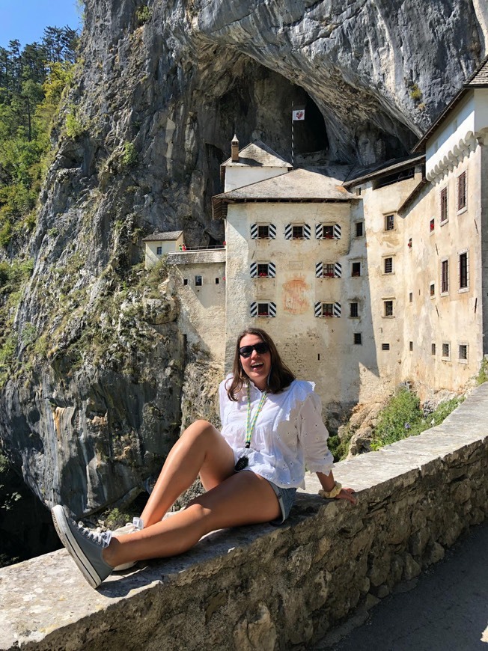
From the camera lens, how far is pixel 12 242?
49.1m

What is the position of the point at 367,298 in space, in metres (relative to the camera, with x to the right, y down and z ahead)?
(5.84, -1.26, 24.47)

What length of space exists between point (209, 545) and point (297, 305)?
23.0 m

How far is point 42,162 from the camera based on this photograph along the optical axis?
51688 mm

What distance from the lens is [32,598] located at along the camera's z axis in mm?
2264

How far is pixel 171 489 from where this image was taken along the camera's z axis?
9.37ft

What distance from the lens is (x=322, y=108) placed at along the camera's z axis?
90.5ft

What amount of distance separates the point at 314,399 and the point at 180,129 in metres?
34.1

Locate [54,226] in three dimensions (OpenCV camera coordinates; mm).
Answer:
(-15020, -7851, 40812)

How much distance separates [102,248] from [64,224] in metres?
6.73

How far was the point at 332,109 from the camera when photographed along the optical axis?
26.5m

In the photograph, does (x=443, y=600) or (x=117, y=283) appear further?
(x=117, y=283)

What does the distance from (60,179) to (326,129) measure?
21405 millimetres

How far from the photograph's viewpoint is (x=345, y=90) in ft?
78.9

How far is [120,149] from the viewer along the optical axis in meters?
35.9

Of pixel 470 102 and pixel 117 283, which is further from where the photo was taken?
pixel 117 283

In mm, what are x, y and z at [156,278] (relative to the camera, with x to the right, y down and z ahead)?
(-5164, -2770, 30531)

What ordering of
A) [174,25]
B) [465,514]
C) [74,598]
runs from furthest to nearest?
[174,25], [465,514], [74,598]

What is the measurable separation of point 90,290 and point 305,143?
17328mm

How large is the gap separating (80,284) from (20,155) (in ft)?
85.2

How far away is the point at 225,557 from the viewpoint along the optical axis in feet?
8.68

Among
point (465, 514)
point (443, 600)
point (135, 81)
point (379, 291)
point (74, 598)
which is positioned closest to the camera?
point (74, 598)

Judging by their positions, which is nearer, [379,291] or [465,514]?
[465,514]
